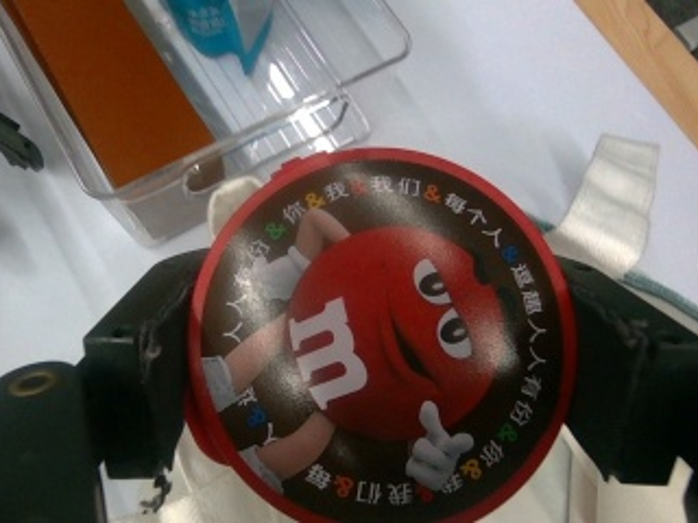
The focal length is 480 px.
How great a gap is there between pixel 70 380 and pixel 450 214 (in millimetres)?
64

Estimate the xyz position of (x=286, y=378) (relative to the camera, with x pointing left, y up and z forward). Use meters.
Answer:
(0.010, -0.020, 0.079)

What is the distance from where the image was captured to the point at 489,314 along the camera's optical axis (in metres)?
0.082

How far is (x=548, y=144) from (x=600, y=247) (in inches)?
7.43

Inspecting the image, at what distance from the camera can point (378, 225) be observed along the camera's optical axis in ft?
0.269

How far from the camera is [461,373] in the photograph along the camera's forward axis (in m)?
0.081

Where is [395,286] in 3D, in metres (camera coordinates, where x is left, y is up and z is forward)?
(-0.008, -0.004, 0.081)

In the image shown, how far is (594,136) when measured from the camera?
318 mm

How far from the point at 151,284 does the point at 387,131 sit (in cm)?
23.5

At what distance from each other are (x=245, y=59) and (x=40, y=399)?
0.852 ft

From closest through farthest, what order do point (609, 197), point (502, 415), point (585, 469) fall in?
point (502, 415) < point (609, 197) < point (585, 469)

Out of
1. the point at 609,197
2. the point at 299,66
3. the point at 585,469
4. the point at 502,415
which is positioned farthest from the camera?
the point at 299,66

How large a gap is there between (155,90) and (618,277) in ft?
0.637

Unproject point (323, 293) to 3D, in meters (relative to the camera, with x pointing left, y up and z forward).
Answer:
(0.004, -0.005, 0.081)

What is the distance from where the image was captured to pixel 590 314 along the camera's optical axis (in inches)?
3.11

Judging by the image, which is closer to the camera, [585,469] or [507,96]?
[585,469]

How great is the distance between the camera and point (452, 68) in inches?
12.30

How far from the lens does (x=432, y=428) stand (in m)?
0.080

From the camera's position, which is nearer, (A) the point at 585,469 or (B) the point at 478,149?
(A) the point at 585,469

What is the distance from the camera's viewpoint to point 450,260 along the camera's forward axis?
82 millimetres

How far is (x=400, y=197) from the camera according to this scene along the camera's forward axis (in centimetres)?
8.2

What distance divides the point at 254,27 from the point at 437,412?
0.257 metres

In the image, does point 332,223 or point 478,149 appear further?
point 478,149
